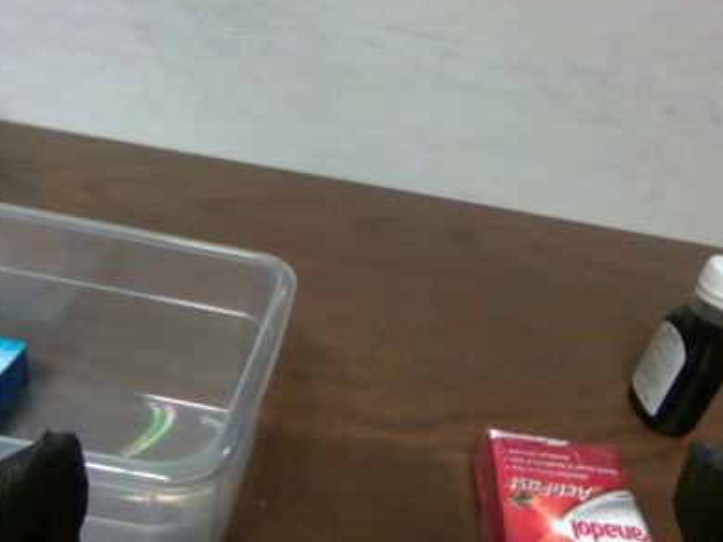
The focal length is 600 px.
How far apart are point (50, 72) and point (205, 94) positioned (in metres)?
0.15

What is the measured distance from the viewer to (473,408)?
35.7cm

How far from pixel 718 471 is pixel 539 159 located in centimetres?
53.8

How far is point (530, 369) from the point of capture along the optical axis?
15.64 inches

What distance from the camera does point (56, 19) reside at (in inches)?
21.55

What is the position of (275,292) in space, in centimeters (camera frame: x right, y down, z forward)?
(-3.7, 0.9, 26.1)

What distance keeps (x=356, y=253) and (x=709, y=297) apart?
0.26 m

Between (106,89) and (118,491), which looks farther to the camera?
(106,89)

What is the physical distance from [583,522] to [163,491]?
0.18m

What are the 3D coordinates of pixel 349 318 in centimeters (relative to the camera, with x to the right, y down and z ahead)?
(-0.8, 3.3, 41.6)

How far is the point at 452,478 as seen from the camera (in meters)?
0.31

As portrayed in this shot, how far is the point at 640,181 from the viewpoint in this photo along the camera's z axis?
59.3 centimetres

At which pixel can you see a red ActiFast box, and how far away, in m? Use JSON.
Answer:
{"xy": [580, 528], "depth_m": 0.252}

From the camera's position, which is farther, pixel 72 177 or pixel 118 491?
pixel 72 177

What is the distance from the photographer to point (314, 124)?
58.3 cm

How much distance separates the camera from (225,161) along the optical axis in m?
0.60

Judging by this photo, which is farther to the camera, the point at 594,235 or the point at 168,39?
the point at 594,235

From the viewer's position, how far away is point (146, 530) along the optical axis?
0.19 m
